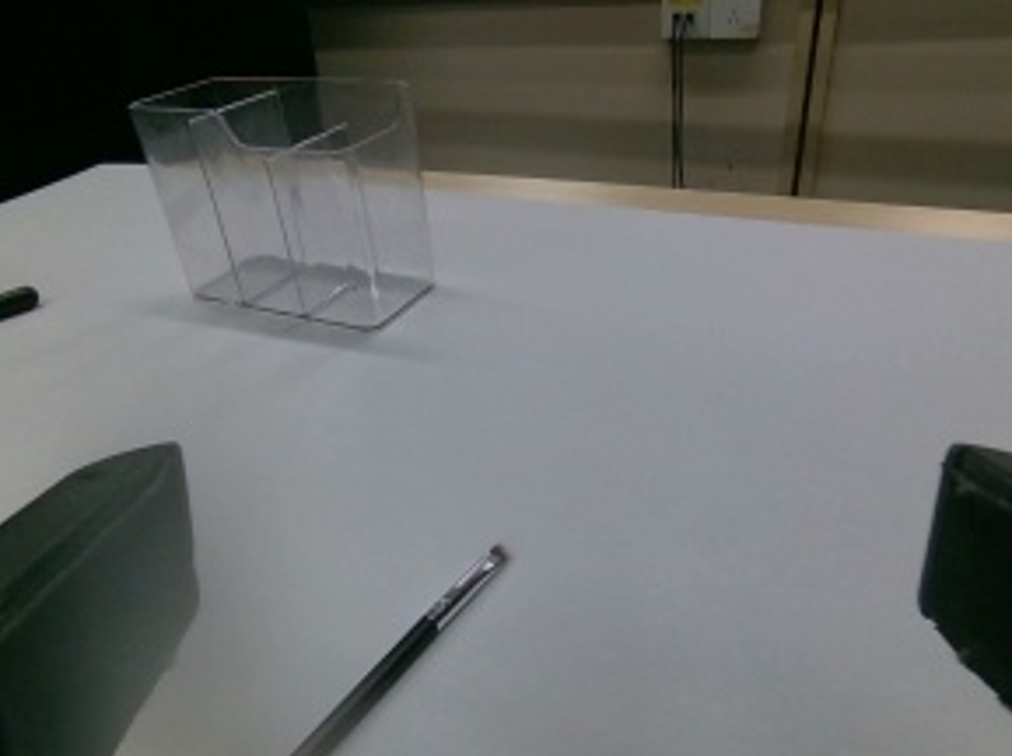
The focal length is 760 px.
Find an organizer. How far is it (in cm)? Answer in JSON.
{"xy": [281, 155], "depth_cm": 32.6}
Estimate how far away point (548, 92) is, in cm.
155.0
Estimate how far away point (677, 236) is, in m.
0.42
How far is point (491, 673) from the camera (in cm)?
19.8
